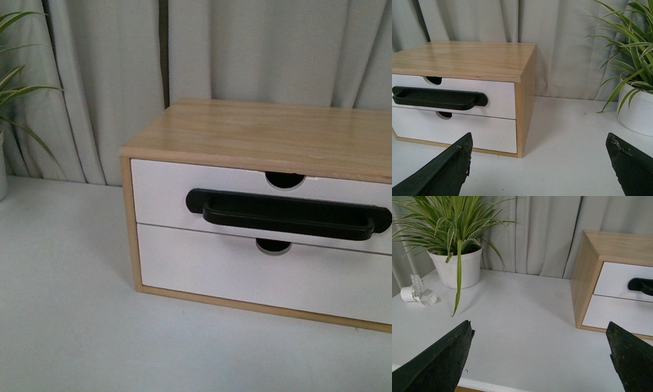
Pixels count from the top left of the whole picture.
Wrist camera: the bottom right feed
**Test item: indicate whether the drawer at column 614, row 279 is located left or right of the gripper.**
Right.

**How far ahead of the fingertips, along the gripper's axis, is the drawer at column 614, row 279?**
0.243 metres.

